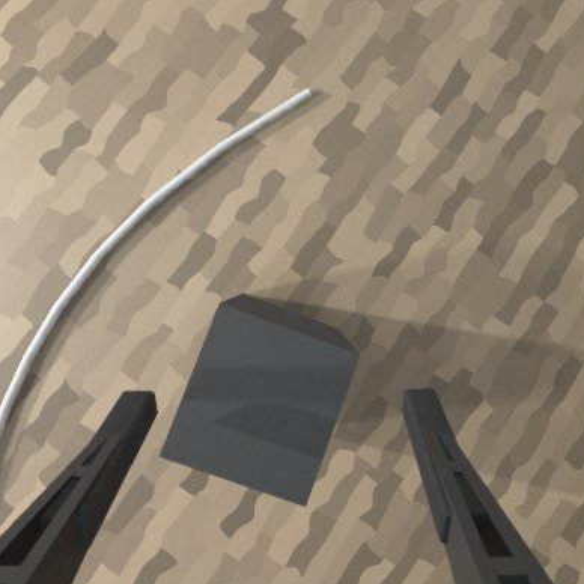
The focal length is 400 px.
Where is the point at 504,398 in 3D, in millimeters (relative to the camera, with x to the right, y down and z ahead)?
(110, 54, 206)

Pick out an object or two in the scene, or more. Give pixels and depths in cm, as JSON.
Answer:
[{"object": "block", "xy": [262, 399], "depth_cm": 14.0}]

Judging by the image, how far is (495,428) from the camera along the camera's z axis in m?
0.21

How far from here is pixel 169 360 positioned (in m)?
0.20

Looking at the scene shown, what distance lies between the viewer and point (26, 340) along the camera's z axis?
0.673ft

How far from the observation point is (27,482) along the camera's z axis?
0.21 m

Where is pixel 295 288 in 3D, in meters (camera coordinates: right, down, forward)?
(0.002, -0.003, 0.203)

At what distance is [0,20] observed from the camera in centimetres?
19.7

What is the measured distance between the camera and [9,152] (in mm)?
201

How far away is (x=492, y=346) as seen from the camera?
20.5 centimetres

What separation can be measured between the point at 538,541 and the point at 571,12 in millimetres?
280

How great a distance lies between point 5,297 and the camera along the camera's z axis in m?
0.20

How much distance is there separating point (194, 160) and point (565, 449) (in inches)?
9.44

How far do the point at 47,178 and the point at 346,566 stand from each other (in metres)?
0.24
